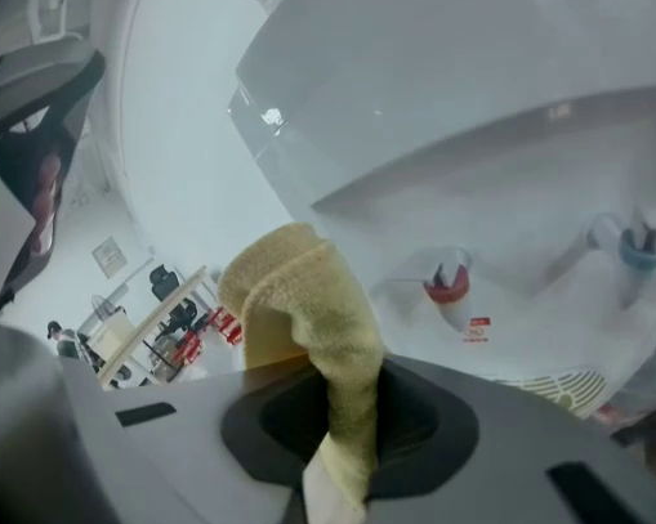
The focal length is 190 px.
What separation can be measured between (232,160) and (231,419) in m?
0.68

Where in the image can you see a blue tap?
(643,254)

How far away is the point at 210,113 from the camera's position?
0.48 meters

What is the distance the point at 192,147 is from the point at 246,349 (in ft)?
2.79

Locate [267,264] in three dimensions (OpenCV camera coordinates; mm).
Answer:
(-28, 1, 91)

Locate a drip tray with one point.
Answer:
(559, 390)

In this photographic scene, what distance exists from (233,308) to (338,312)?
52 millimetres

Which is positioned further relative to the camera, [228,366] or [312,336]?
[228,366]

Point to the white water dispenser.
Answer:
(480, 102)

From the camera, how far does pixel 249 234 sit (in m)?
0.75

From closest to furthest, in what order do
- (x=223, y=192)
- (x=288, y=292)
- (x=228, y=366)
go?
(x=288, y=292)
(x=223, y=192)
(x=228, y=366)

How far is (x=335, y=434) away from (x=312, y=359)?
0.159 ft

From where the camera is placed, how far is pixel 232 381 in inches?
2.76

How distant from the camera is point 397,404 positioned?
0.235 ft

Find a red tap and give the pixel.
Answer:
(447, 281)

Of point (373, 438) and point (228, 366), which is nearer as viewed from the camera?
point (373, 438)

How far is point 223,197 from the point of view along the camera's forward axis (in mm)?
694

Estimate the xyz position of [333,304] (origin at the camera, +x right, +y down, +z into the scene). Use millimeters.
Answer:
(2, 18, 83)

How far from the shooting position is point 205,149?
58.9 cm

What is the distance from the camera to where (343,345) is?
0.08m

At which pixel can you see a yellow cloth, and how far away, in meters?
[306, 308], 0.081 meters

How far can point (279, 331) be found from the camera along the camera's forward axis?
9.3 cm
